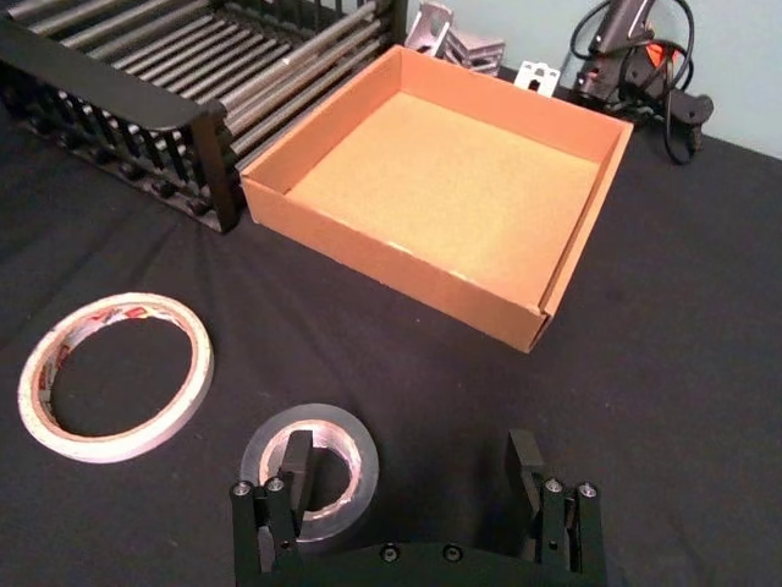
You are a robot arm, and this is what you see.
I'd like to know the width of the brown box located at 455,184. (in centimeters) 20 cm
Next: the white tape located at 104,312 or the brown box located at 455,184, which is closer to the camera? the white tape
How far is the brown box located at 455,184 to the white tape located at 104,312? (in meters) 0.24 m
